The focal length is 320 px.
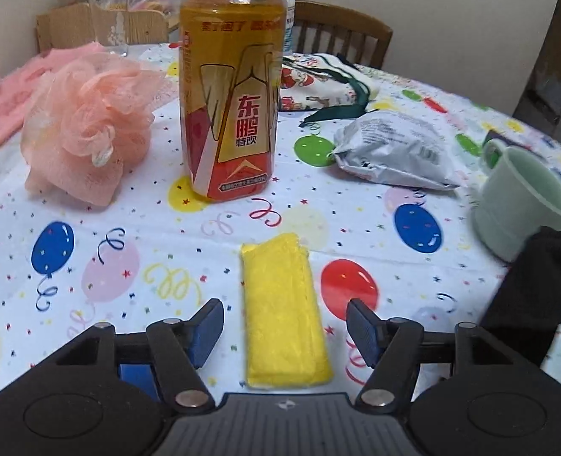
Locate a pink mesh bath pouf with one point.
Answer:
(85, 125)

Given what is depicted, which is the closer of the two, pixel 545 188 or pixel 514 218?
pixel 514 218

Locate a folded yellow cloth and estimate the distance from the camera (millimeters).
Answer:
[284, 311], 152 millimeters

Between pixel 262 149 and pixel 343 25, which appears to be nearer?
pixel 262 149

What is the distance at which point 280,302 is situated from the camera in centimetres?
15.5

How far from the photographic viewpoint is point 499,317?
113 mm

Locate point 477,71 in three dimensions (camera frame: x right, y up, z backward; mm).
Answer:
(775, 620, -961)

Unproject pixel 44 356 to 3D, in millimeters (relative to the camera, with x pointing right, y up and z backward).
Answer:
(-134, -72, -131)

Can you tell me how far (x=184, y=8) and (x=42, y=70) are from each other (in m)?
0.41

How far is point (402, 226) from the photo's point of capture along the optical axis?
232 millimetres

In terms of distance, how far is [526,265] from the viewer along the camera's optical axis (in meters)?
0.11

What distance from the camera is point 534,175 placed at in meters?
0.22

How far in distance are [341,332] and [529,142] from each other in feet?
1.68

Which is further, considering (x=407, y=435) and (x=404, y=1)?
(x=404, y=1)

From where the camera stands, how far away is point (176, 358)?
7.4 centimetres

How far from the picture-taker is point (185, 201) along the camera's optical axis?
222 mm

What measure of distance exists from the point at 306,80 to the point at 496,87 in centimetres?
117.1

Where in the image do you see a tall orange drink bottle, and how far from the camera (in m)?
(231, 87), 0.162 m

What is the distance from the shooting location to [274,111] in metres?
0.19

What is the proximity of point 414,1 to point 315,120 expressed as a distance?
0.94m
